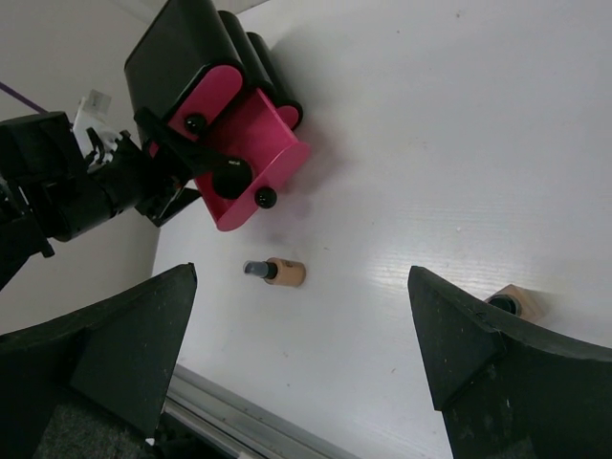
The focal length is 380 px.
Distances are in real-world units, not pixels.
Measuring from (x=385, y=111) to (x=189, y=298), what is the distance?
427 millimetres

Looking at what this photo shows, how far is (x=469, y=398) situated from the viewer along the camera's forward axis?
91 millimetres

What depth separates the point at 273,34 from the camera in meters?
0.684

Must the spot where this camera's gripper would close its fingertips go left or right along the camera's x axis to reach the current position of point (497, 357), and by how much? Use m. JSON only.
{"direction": "right", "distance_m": 0.044}

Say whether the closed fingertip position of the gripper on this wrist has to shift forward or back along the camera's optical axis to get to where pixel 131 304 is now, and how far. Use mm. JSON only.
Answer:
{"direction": "back", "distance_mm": 48}

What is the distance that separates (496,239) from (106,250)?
2.332 feet

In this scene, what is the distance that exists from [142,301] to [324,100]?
1.705 feet

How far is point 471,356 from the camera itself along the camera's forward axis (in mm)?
90

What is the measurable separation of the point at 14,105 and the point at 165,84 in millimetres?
332

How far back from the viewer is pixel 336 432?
459 mm

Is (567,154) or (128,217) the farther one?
(128,217)

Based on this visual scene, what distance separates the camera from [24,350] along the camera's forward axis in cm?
6.6

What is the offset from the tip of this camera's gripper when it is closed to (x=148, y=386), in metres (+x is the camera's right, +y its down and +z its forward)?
(-0.043, 0.028, -0.039)

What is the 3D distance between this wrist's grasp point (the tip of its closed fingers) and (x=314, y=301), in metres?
0.376

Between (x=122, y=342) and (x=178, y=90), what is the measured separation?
45.5 centimetres

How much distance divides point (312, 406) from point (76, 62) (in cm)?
73.3

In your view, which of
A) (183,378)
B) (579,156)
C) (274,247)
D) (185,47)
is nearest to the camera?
(579,156)

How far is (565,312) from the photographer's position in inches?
13.50

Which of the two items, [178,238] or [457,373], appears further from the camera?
[178,238]

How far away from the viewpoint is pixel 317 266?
523 millimetres

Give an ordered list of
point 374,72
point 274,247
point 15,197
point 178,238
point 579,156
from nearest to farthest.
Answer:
1. point 15,197
2. point 579,156
3. point 374,72
4. point 274,247
5. point 178,238

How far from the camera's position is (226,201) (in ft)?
1.816

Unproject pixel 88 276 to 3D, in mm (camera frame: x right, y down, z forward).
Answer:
(-443, 98, 729)

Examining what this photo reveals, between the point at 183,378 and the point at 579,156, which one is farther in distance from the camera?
the point at 183,378

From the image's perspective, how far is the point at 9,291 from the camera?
0.635 meters

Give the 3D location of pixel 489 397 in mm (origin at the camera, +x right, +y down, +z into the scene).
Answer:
(38, 37, 81)

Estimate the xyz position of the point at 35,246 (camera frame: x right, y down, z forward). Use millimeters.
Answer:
(-240, 17, 320)
